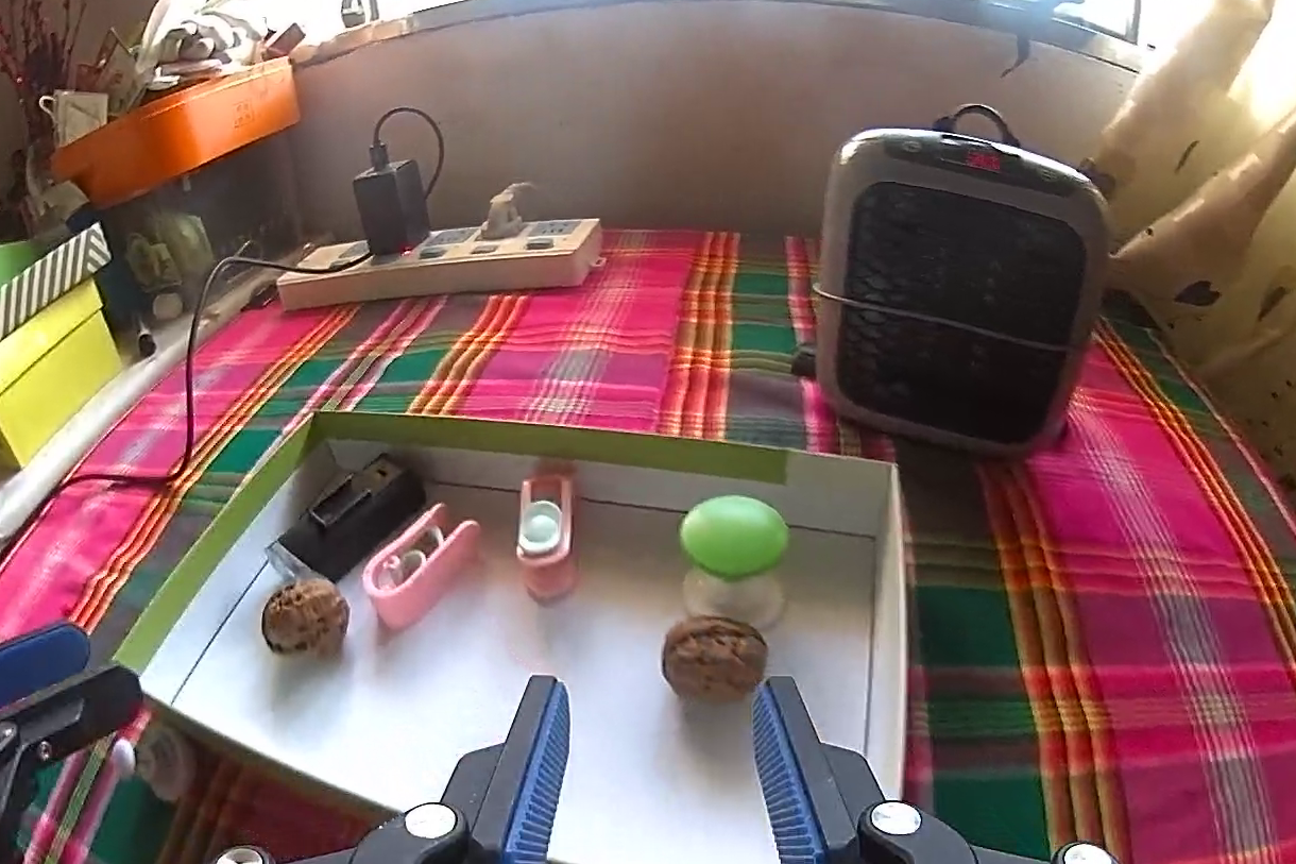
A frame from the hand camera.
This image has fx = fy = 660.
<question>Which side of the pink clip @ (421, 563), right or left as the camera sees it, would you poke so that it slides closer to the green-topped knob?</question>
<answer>Left.</answer>
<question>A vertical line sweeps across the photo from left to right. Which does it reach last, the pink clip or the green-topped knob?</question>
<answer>The green-topped knob.</answer>
